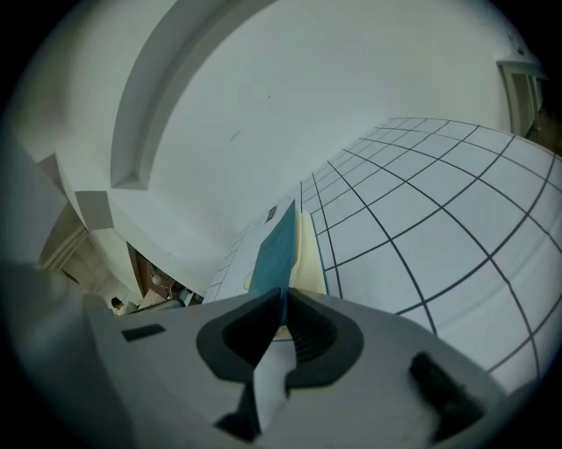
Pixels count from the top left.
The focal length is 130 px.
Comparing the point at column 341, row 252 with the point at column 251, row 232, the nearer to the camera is the point at column 341, row 252.
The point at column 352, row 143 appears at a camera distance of thirty-six centimetres.
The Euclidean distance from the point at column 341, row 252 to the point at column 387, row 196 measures ten centimetres.
